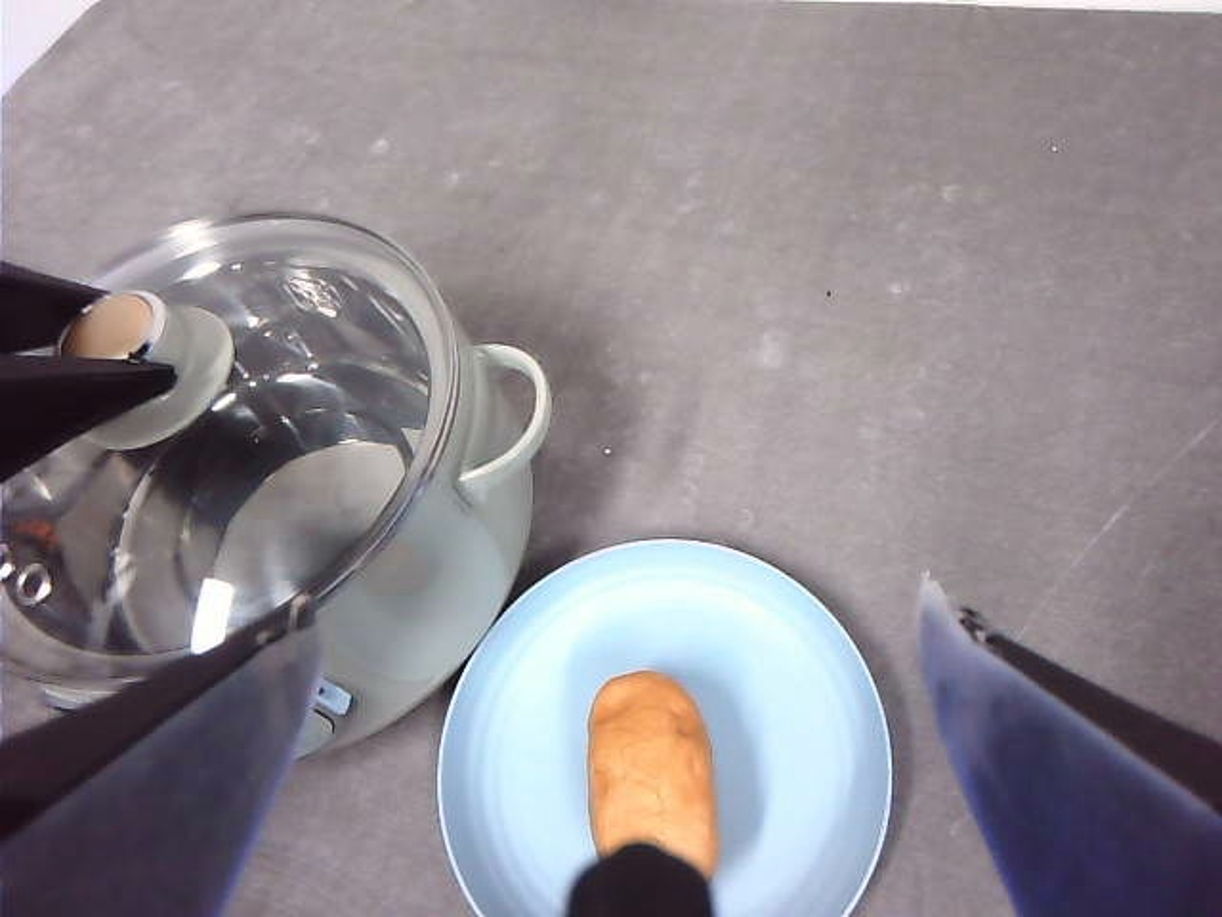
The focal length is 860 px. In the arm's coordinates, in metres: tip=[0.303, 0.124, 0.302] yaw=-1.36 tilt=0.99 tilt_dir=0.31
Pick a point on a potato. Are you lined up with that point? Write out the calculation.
Potato: pixel (650, 763)
Spot straight below the gripper: (718, 904)
Gap right in the picture ≈ -0.022 m
Gap up in the picture ≈ 0.041 m
Picture right, in the arm's axes = (cos(yaw), sin(yaw)) = (cos(-1.36), sin(-1.36)) = (0.209, -0.978)
Picture up, in the arm's axes = (-sin(yaw), cos(yaw)) = (0.978, 0.209)
Move = gap right × picture right + gap up × picture up = -0.022 × (0.209, -0.978) + 0.041 × (0.978, 0.209) = (0.036, 0.030) m
New position = tip + move = (0.303, 0.124) + (0.036, 0.030) = (0.339, 0.154) m
Length of the move = √(0.036² + 0.030²) = 0.047 m
Lined up (within 0.02 m)? 0.047 ≥ 0.02, so no
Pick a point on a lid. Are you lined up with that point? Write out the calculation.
Lid: pixel (251, 461)
Spot straight below the gripper: (718, 904)
Gap right in the picture ≈ -0.251 m
Gap up in the picture ≈ 0.223 m
Picture right, in the arm's axes = (cos(yaw), sin(yaw)) = (cos(-1.36), sin(-1.36)) = (0.209, -0.978)
Picture up, in the arm's axes = (-sin(yaw), cos(yaw)) = (0.978, 0.209)
Move = gap right × picture right + gap up × picture up = -0.251 × (0.209, -0.978) + 0.223 × (0.978, 0.209) = (0.166, 0.292) m
New position = tip + move = (0.303, 0.124) + (0.166, 0.292) = (0.469, 0.416) m
Length of the move = √(0.166² + 0.292²) = 0.336 m
Lined up (within 0.02 m)? 0.336 ≥ 0.02, so no
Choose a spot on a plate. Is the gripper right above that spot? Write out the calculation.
Plate: pixel (764, 652)
Spot straight below the gripper: (718, 904)
Gap right in the picture ≈ 0.029 m
Gap up in the picture ≈ 0.105 m
Picture right, in the arm's axes = (cos(yaw), sin(yaw)) = (cos(-1.36), sin(-1.36)) = (0.209, -0.978)
Picture up, in the arm's axes = (-sin(yaw), cos(yaw)) = (0.978, 0.209)
Move = gap right × picture right + gap up × picture up = 0.029 × (0.209, -0.978) + 0.105 × (0.978, 0.209) = (0.109, -0.006) m
New position = tip + move = (0.303, 0.124) + (0.109, -0.006) = (0.412, 0.118) m
Length of the move = √(0.109² + (-0.006)²) = 0.109 m
Lined up (within 0.02 m)? 0.109 ≥ 0.02, so no
